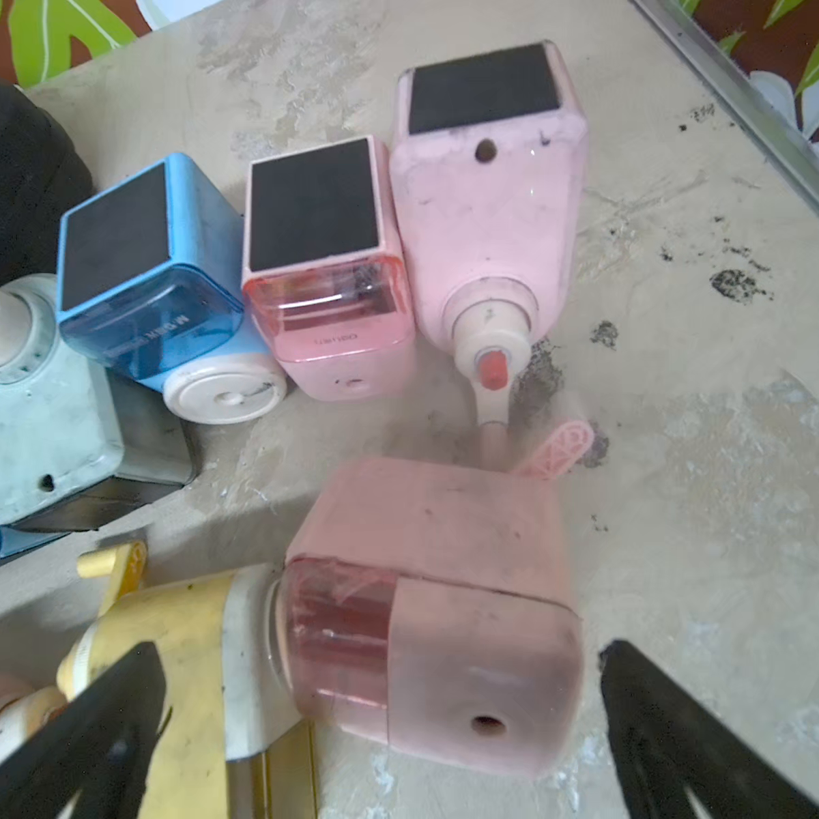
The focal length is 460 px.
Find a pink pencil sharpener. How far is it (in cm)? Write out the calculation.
Location: (324, 282)
Edges: (242, 288), (403, 260)
Apparent span = sqrt((403 - 242)^2 + (288 - 260)^2) = 163 px
Real span ≈ 5.2 cm
Distance = focal length * real span / apparent span = 460 * 5.2 / 163 = 14.7 cm
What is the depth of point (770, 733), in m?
0.152
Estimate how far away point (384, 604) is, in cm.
11.4
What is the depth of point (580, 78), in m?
0.253
